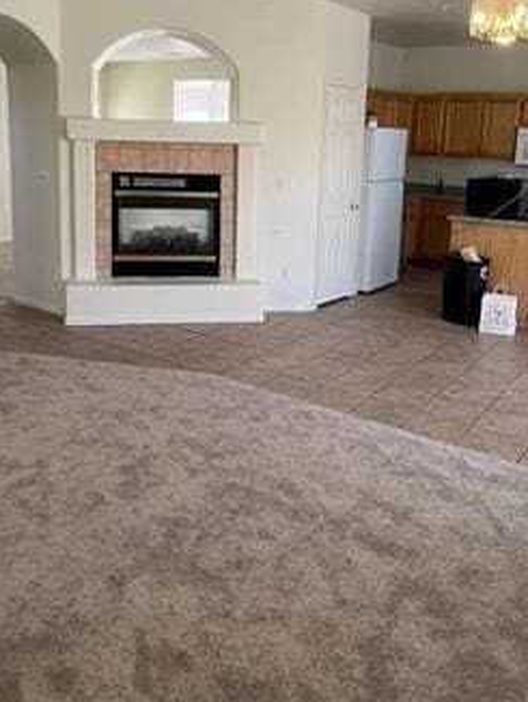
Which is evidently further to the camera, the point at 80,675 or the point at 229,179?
the point at 229,179

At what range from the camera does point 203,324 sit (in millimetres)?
5610

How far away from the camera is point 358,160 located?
6.19 metres

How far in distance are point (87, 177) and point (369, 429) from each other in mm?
3041

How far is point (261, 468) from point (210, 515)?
452 millimetres

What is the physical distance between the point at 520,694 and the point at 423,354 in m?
3.08

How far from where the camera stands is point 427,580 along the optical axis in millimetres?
2587

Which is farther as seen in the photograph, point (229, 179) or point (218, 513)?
point (229, 179)

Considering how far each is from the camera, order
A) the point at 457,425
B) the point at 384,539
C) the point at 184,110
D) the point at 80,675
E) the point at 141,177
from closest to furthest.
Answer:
the point at 80,675
the point at 384,539
the point at 457,425
the point at 141,177
the point at 184,110

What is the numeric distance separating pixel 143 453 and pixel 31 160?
3.26m

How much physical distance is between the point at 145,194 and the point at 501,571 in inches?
156

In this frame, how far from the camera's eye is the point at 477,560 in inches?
106

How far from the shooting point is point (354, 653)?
7.41ft

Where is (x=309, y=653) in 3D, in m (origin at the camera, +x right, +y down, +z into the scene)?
(0.14, 0.88, 2.25)

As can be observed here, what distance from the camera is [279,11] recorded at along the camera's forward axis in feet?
17.1

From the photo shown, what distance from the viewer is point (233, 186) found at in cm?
552

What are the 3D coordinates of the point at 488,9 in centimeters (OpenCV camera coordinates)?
(128, -195, 360)

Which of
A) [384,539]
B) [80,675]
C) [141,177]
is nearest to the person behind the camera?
[80,675]

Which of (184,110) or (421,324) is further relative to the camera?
(184,110)

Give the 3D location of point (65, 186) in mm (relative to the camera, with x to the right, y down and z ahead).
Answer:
(-1581, -1349, 5259)

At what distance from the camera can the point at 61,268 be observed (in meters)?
5.50

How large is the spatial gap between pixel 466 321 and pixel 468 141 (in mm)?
3063

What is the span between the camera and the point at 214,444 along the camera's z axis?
3526 mm
